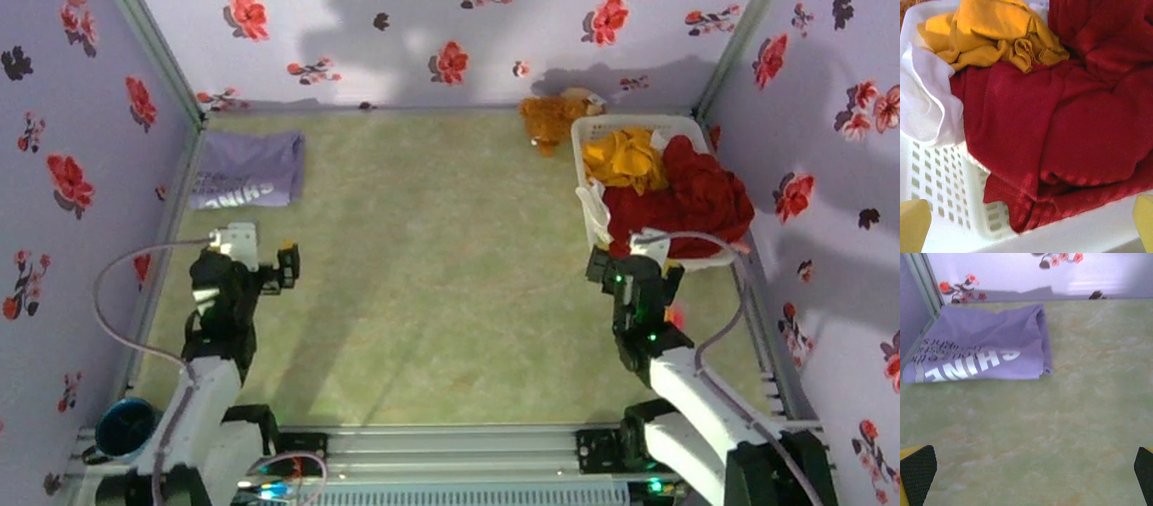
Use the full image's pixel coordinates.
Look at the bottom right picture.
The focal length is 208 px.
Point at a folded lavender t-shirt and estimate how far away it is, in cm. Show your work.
Location: (984, 348)
Endpoints: (921, 345), (1049, 340)
Size in the image = √((1049 - 921)² + (345 - 340)²) = 128 px
Physical size ≈ 21.4 cm
Depth = focal length · physical size / size in the image = 208 · 21.4 / 128 = 34.8 cm
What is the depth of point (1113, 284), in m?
0.49
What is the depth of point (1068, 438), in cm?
24.7
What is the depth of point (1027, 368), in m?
0.29
